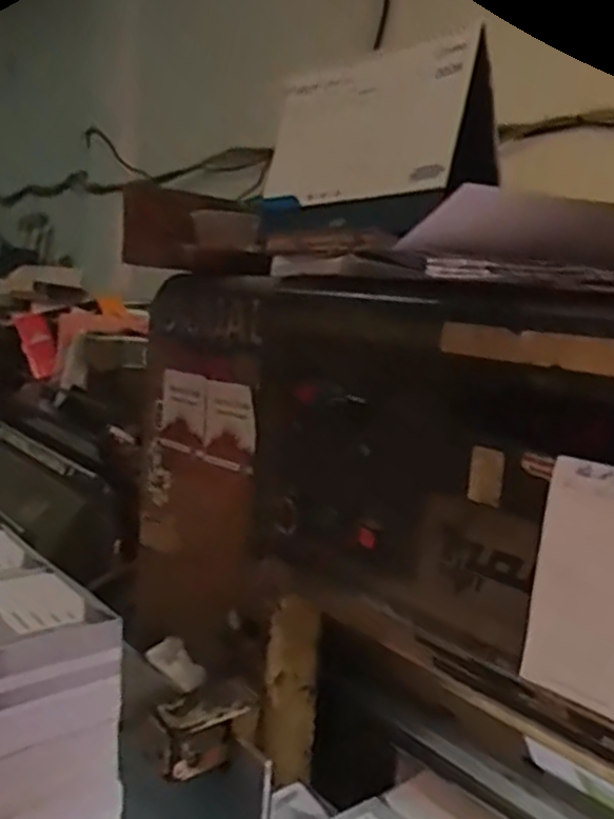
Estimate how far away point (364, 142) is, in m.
0.68
